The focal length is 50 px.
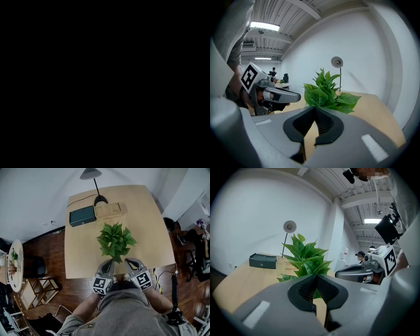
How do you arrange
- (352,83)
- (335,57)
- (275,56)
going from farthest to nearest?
(275,56)
(352,83)
(335,57)

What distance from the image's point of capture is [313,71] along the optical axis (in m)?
1.285

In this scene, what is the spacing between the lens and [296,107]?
1.266 ft

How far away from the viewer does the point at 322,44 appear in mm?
987

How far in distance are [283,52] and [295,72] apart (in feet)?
7.049

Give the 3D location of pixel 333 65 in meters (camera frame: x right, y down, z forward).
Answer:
(0.224, -0.225, 0.572)

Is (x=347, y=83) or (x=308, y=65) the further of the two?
(x=308, y=65)

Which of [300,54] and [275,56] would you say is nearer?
[300,54]

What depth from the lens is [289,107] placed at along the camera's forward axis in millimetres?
379

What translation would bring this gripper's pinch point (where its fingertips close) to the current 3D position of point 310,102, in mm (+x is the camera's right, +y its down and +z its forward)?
(-9, 11, 59)

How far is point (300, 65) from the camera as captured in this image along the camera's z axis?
1628mm

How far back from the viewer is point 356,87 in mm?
689

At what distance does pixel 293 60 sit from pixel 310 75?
1.286 m

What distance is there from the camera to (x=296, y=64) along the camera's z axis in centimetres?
178.4

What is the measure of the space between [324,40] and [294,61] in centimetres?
141.3

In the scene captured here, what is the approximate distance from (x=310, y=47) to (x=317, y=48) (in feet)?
0.888

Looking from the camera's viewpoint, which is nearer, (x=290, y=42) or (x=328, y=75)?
(x=328, y=75)

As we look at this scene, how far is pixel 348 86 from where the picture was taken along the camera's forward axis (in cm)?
78.7

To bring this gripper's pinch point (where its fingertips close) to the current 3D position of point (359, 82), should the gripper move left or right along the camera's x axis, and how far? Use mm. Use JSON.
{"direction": "right", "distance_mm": 712}

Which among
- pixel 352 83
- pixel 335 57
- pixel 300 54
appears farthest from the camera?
pixel 300 54

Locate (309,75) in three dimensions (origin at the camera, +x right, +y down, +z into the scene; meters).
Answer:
(-0.172, -0.230, 1.395)

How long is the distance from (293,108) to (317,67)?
1.039 meters

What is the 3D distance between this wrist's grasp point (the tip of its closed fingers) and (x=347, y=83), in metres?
0.888

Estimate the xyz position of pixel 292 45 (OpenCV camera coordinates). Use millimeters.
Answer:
(-1053, -1730, 1823)

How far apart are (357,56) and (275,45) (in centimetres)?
363.9

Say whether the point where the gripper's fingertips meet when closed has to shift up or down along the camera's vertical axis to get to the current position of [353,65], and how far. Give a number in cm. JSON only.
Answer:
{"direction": "up", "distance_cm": 34.6}

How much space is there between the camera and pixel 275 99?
11.1cm
